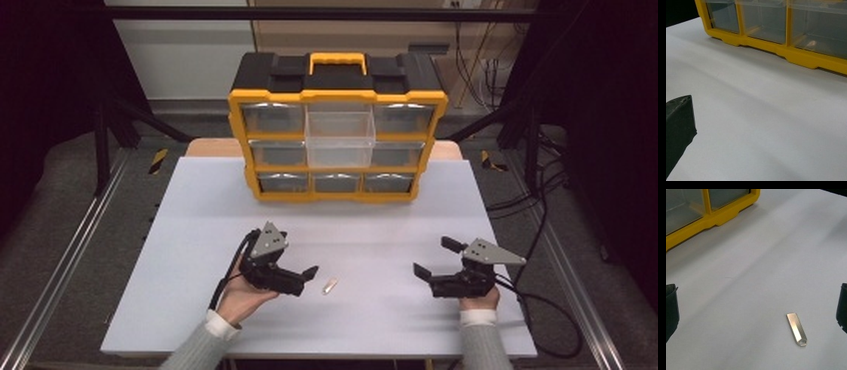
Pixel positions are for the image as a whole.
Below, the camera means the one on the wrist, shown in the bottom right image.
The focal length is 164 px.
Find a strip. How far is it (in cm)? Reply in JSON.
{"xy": [796, 328], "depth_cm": 18.5}
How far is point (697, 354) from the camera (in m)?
0.169
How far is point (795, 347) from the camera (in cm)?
17.5
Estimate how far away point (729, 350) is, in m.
0.173
